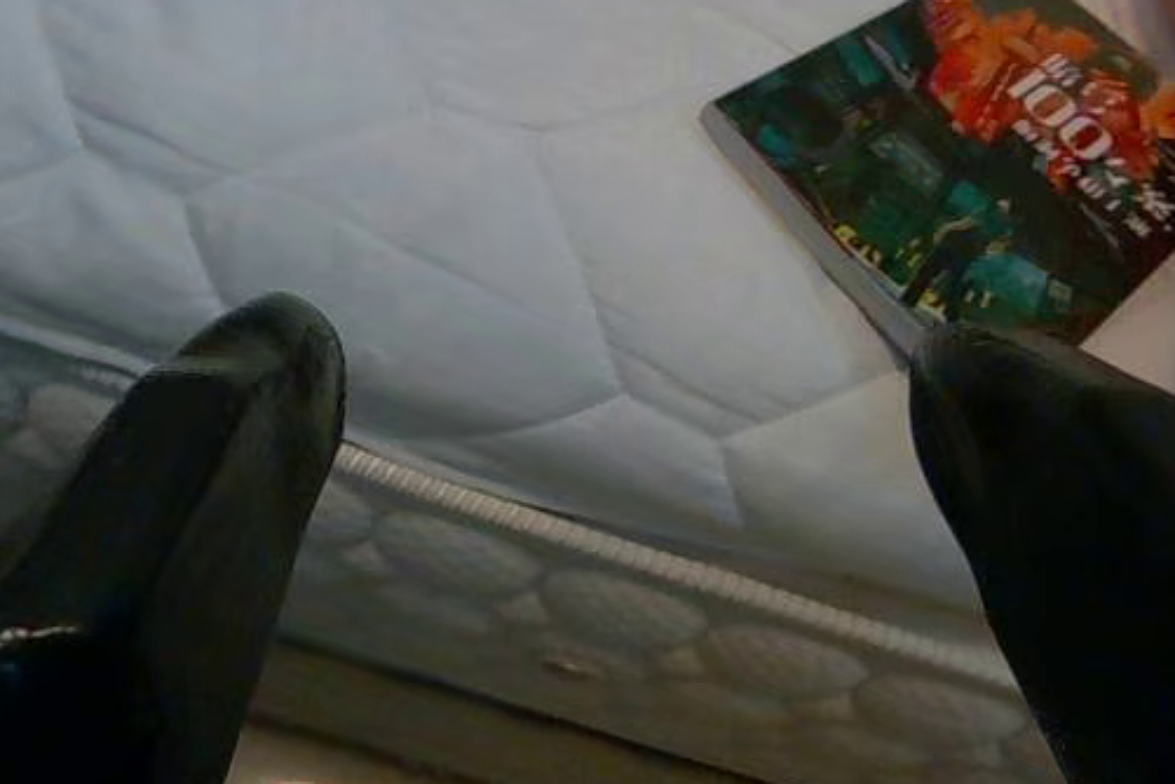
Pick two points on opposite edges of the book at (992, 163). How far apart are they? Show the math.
Physical size ≈ 13.4 cm
Edges: (871, 22), (1116, 307)
Size in pixels = √((1116 − 871)² + (307 − 22)²) = 376 px
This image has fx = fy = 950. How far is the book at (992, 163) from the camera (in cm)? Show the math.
Distance = focal length × physical size / size in pixels = 950 × 13.4 / 376 = 33.9 cm
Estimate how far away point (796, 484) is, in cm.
30.6
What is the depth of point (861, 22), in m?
0.369
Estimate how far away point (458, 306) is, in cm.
29.8
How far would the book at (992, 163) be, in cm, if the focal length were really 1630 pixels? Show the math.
Distance = focal length × physical size / size in pixels = 1630 × 13.4 / 376 = 58.1 cm
